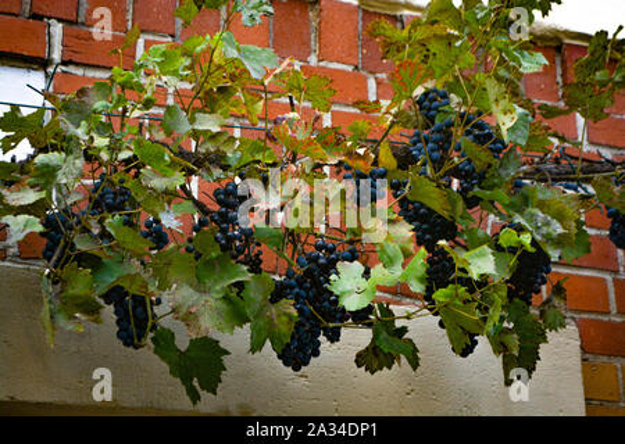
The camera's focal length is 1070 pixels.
Please compute the straight-line distance between the green grape leaf at pixel (525, 339) and the bunch of dark grapes at pixel (314, 303). No need to be exact.
Answer: 33 centimeters
What is the Euclidean distance between the single red brick at pixel (93, 49) and the surface at (528, 199)? No need to be exact.
Answer: 78 centimeters
Camera distance of the green grape leaf at pixel (525, 339)? No need to be exact.
Answer: 153 centimeters
between the single red brick at pixel (93, 49) and the surface at (125, 314) which is further from camera
Answer: The single red brick at pixel (93, 49)
What's the distance to the bunch of dark grapes at pixel (314, 303) from the camera position? No need to be exact.
Answer: 143 centimeters
quick q: the surface at (528, 199) under 80 centimeters from the cam? (Y/N)
Answer: N
Determine whether the surface at (277, 183) is positioned at a distance of less than 57 centimeters from the camera. (Y/N)
Answer: N
Need depth of the surface at (315, 143) from the camera. No need to be exact.
Answer: 139 centimeters
